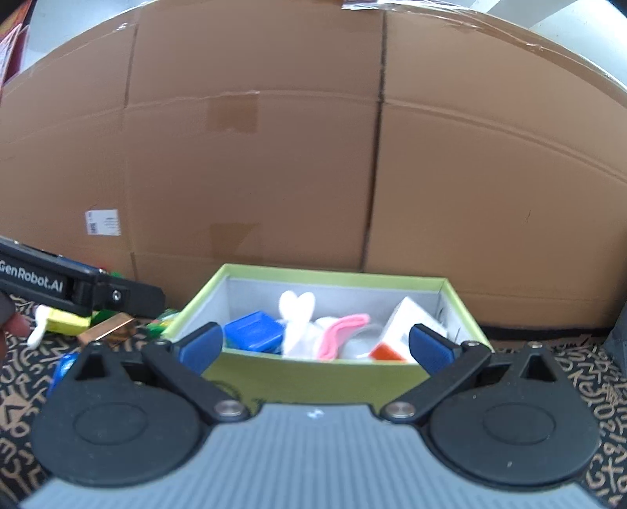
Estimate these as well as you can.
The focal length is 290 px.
From the camera's point of view, is point (105, 263) or point (528, 75) farther away? Point (105, 263) is the farther one.
Check: point (524, 213) nearer than 60 cm to camera? Write 1 for yes and 0 for no. 1
What's the z-distance of point (313, 83) from the camera? It's about 27.5 cm away.
From this vantage point, how far off is point (479, 154)? Maybe 27.8 cm.
Could you estimate how far point (367, 13) is from the camera? I'd estimate 23.6 cm.
What distance is there between point (479, 154) and point (524, 213)? They're about 9.6 cm apart.
